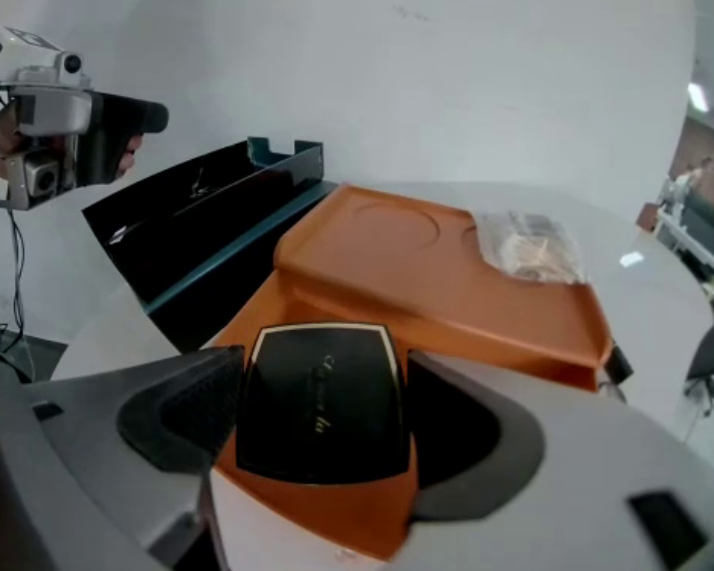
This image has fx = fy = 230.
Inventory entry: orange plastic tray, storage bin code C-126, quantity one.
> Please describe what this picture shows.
A gripper's jaws hold a black case with a pale border and gold lettering over an orange tray, with a dark open container, a clear plastic bag and another gripper device nearby.
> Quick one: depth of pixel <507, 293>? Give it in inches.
6.1 inches
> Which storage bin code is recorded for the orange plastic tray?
C-126
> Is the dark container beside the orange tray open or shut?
The dark container is open.
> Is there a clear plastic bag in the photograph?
Yes, there is.
